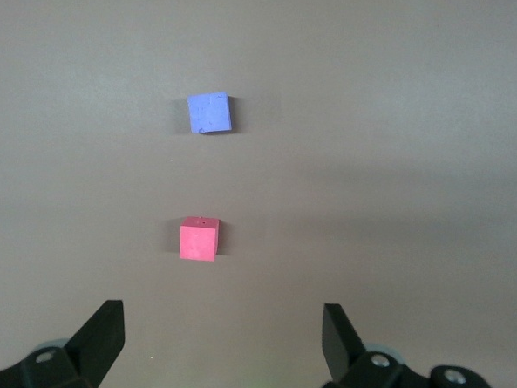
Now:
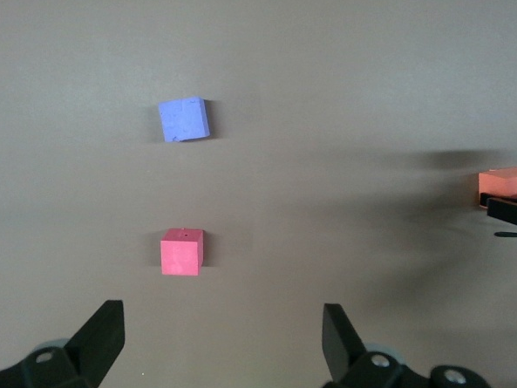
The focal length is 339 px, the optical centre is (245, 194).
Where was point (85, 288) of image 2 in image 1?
[102, 270]
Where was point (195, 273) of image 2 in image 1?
[211, 259]
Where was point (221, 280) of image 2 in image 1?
[233, 268]
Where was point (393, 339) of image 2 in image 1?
[393, 333]
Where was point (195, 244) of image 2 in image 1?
[213, 231]
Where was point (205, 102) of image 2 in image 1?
[229, 98]
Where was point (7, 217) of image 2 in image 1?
[32, 198]
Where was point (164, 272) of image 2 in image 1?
[181, 256]
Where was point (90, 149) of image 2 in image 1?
[117, 137]
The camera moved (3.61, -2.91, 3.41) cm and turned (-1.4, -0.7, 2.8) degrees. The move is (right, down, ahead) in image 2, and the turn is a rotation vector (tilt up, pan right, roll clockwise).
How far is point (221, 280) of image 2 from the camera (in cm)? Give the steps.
In image 1: (233, 268)
Lens distortion: small
With the camera's turn undone = (233, 268) rotated by (1.4, 0.7, -2.8) degrees = (241, 260)
Shift in x = 241 - 221 = 20 px
Pixels from centre = 241 - 245 = -4 px
Depth = (focal length * move right - pixels from centre * move ahead) / shift = (339 * 3.61 - (-4) * 3.41) / 20 = (1223.79 - (-13.64)) / 20 = 1237.43 / 20 = 61.9 cm
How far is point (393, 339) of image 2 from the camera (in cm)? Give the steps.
In image 1: (393, 333)
Lens distortion: small
With the camera's turn undone = (393, 333) rotated by (1.4, 0.7, -2.8) degrees = (403, 317)
Shift in y = 317 - 339 = -22 px
Pixels from centre = 317 - 194 = 123 px
Depth = (focal length * move down - pixels from centre * move ahead) / shift = (339 * (-2.91) - 123 * 3.41) / (-22) = (-986.49 - 419.43) / (-22) = -1405.92 / (-22) = 63.9 cm
